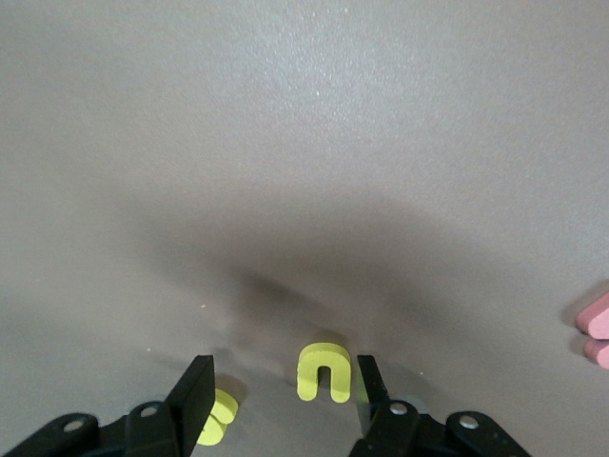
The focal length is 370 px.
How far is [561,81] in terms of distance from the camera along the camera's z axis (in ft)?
0.446

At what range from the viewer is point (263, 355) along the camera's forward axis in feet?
0.539

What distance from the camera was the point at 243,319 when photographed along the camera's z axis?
0.530 feet

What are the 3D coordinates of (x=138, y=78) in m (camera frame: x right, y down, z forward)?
(-0.067, -0.061, 0.145)

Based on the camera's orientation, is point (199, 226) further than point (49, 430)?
Yes

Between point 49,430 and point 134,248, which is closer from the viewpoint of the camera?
point 49,430

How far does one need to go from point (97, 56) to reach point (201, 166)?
0.058m

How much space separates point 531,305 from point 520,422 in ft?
0.182

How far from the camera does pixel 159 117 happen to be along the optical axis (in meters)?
0.147

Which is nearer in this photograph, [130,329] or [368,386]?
[368,386]

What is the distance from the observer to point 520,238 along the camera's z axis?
0.485 ft

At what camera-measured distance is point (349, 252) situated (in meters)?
0.153

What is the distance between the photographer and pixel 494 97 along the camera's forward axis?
138 millimetres

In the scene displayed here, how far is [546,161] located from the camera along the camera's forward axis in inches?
5.57

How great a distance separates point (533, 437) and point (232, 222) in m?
0.164

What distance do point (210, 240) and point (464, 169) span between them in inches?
4.21

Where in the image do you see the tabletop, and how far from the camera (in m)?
[304,143], 0.146 m

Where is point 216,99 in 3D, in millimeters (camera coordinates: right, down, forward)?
(-36, -52, 145)
